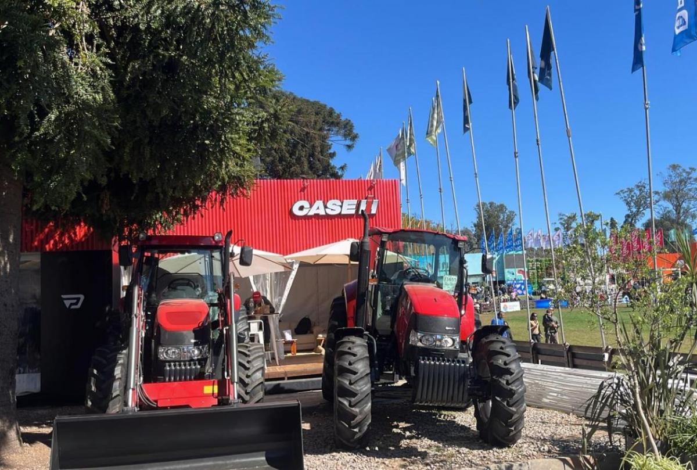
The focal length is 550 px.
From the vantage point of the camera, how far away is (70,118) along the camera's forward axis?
19.5ft

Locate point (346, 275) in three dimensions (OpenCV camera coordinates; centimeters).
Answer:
(-5, 104, 1443)

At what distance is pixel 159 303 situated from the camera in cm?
684

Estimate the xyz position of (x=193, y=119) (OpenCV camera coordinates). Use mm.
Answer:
(-2015, -1491, 7188)

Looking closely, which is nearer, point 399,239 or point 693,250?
point 693,250

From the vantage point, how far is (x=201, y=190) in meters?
9.23

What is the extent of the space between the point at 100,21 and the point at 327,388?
568 cm

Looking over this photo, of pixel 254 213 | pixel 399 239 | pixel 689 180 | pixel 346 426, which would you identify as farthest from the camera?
pixel 689 180

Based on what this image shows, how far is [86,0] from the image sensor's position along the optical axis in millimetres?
6176

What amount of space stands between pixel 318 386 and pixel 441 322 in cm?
514

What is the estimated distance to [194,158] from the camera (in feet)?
24.5

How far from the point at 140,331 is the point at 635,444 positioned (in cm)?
493

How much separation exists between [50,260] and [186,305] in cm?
574

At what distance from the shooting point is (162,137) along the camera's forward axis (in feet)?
24.2

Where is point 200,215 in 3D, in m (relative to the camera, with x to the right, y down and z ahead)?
(-3.63, -0.48, 13.56)

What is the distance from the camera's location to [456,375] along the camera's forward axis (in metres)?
5.88

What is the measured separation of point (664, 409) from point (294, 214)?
10.5 metres

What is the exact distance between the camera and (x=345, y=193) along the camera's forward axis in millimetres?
14797

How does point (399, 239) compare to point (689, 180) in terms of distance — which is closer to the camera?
point (399, 239)

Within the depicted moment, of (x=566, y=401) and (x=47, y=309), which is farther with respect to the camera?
(x=47, y=309)

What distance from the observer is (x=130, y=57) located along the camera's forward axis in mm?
6730

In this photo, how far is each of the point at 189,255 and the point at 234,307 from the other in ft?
4.70

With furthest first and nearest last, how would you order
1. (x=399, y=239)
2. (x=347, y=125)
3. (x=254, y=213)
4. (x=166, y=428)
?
(x=347, y=125), (x=254, y=213), (x=399, y=239), (x=166, y=428)
